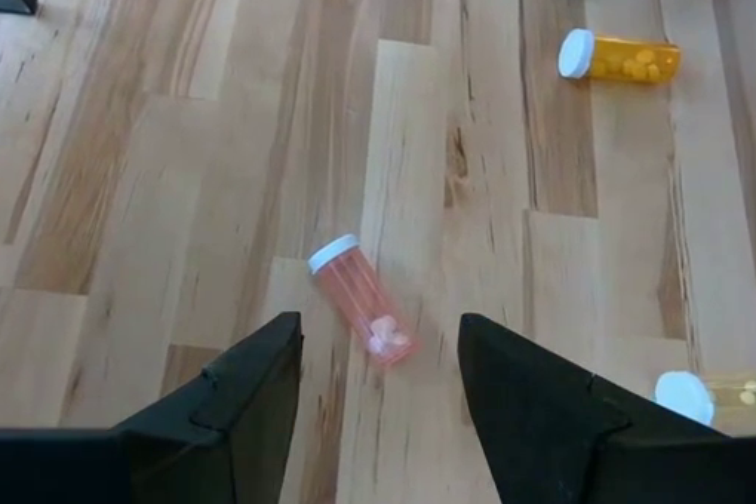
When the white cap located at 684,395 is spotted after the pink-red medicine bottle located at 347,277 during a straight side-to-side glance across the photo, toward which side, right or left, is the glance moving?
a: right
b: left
a: right
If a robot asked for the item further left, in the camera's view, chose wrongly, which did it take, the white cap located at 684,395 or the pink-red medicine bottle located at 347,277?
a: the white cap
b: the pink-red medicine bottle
a: the white cap
